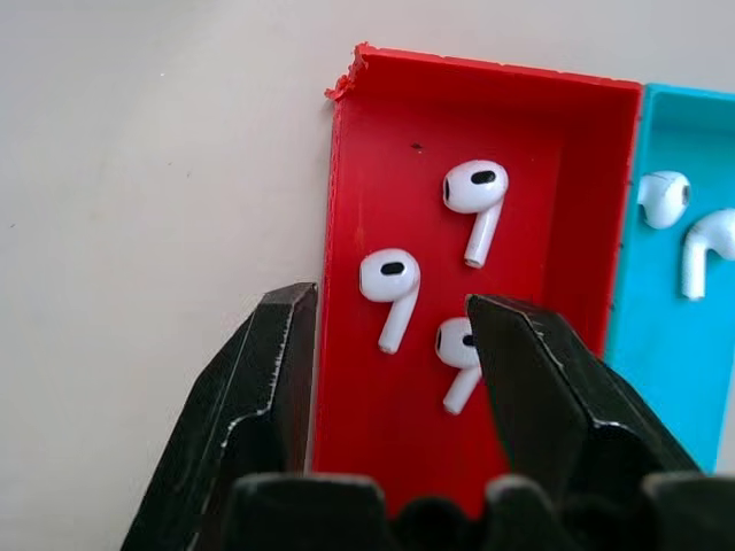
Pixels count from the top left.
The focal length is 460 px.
Looking through the camera, point (685, 94) is about 11 cm away.
The depth of point (642, 428) is 6 cm.
Point (469, 157) lies at roughly 14 cm from the camera.
The depth of point (729, 330) is 16 cm.
Measured from the camera, the closer of point (146, 238) and point (695, 296) is point (146, 238).
Measured in 3D, the distance from point (642, 428) to point (469, 157) is 10 cm.
In this image, the depth of point (108, 129) is roughly 12 cm.
